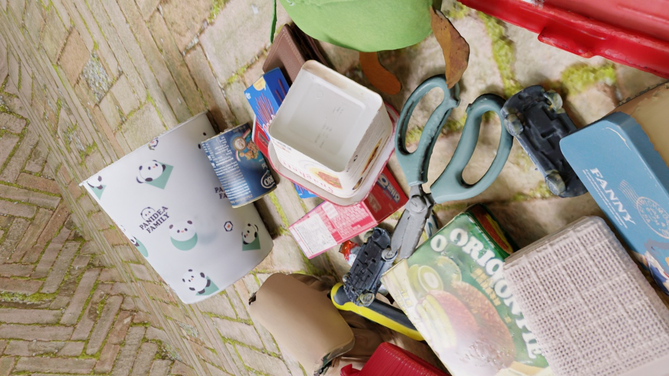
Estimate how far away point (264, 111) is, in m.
0.65
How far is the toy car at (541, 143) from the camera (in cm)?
40.8
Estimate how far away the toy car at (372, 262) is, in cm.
67.4
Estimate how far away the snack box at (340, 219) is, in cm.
67.8
